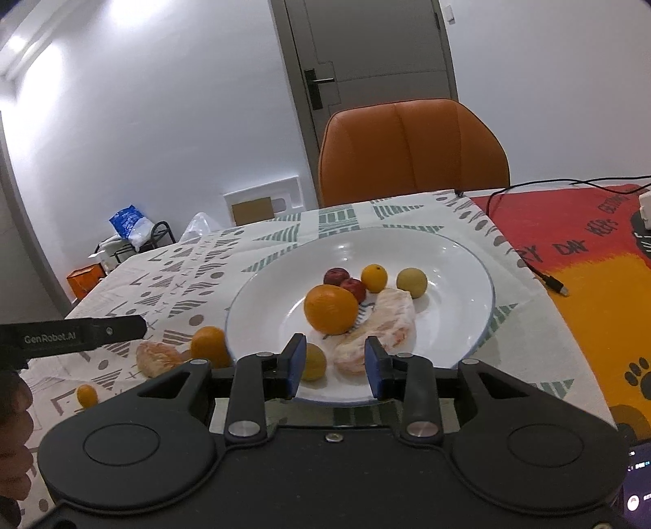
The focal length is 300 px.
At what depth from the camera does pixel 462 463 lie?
0.144ft

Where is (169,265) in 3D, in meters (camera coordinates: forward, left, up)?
(0.457, 0.276, 0.005)

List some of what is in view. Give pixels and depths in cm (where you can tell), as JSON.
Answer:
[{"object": "black cable", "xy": [545, 276]}, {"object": "white plate", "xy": [455, 261], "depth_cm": 24.7}, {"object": "red-orange mat", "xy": [589, 261], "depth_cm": 25.3}, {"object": "yellow-green fruit", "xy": [411, 282], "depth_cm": 25.0}, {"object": "tiny orange", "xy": [86, 396], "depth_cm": 20.3}, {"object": "small yellow fruit", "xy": [313, 361]}]

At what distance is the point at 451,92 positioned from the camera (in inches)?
55.01

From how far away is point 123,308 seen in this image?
0.359 meters

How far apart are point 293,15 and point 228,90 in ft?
1.836

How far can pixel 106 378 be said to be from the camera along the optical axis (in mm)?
245

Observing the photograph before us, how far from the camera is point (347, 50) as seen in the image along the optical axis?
131.1 cm

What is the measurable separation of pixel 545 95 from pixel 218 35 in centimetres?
162.9

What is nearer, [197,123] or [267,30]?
[267,30]

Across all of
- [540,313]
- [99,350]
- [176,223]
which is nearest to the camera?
[540,313]

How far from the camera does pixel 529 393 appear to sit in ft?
0.206

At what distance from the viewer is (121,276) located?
18.90 inches

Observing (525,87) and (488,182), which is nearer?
(488,182)

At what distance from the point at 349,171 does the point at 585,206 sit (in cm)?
50.1

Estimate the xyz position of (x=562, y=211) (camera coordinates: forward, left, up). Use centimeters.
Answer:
(35.8, -34.4, 8.7)

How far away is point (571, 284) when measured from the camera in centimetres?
23.3

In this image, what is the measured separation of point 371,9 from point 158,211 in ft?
5.934
